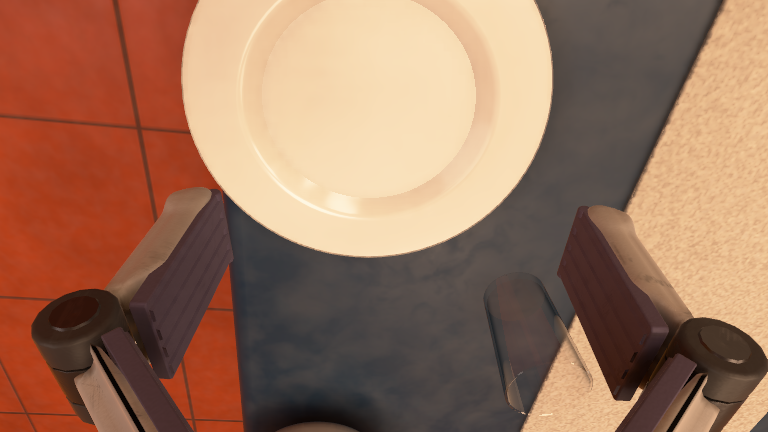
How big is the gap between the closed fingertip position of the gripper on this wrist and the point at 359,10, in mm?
228

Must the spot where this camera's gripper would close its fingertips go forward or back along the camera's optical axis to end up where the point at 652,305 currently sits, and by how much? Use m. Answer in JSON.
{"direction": "back", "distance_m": 0.038}

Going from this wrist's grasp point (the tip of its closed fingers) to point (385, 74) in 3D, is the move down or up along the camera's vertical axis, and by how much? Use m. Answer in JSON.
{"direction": "up", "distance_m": 0.105}

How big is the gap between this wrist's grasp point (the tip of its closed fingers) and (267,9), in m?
0.228

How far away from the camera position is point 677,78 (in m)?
0.353

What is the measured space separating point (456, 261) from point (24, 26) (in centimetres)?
110.7

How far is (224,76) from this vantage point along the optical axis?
1.064 feet

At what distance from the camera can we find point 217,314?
59.49 inches

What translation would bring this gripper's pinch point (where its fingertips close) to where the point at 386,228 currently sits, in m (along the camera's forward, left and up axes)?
(0.264, 0.002, -0.006)

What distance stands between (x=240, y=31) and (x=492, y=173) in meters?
0.208

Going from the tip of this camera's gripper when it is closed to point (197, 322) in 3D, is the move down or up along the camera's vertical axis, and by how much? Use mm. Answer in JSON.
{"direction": "down", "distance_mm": 22}

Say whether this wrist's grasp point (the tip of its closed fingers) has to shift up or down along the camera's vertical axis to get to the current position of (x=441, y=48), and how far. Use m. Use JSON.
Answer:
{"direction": "up", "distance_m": 0.121}

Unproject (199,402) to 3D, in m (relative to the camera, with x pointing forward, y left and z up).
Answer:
(1.760, 0.683, -0.691)

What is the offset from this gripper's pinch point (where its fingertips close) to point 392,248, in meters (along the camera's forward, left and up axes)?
(0.273, -0.004, -0.024)

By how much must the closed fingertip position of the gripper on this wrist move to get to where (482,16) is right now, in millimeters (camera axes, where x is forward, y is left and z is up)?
(172, -60, 134)

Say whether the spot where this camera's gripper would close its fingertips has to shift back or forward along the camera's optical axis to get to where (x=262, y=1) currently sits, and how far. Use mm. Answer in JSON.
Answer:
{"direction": "forward", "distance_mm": 163}

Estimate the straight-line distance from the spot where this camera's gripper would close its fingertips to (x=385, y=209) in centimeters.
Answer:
25.9

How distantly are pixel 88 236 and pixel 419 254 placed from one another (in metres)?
1.235

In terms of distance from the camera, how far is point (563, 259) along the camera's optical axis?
0.447 feet

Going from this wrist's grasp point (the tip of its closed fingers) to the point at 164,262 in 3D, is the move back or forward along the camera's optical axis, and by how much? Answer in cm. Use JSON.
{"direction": "back", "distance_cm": 3.2}
